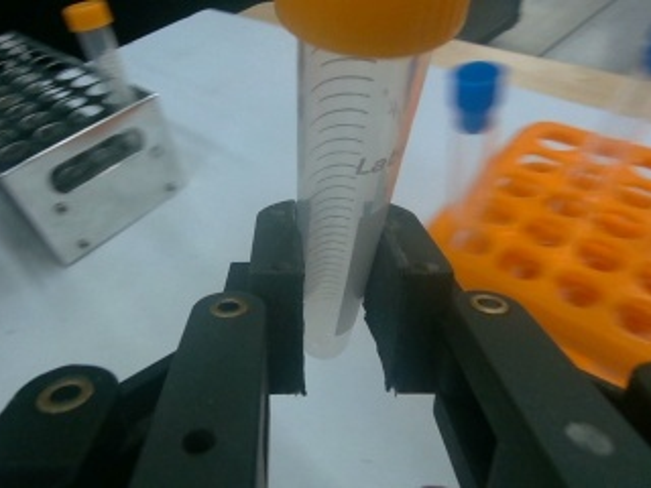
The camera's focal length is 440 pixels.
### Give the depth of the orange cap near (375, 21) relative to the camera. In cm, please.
5.2

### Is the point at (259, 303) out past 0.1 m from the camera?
no

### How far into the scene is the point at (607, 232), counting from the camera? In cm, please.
19.5

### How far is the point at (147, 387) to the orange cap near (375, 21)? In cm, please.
6.0

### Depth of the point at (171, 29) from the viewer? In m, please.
0.550

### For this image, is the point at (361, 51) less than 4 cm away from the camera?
no

